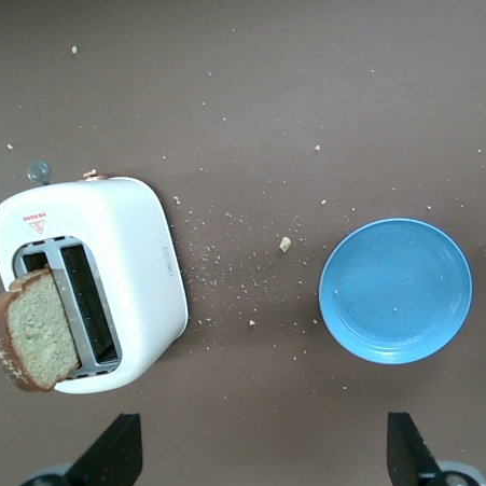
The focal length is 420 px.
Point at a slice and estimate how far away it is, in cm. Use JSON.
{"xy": [31, 339], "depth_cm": 38.0}
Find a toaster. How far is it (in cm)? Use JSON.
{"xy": [98, 228], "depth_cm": 40.6}
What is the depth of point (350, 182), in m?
0.54
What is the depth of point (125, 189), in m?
0.48
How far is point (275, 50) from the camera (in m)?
0.51
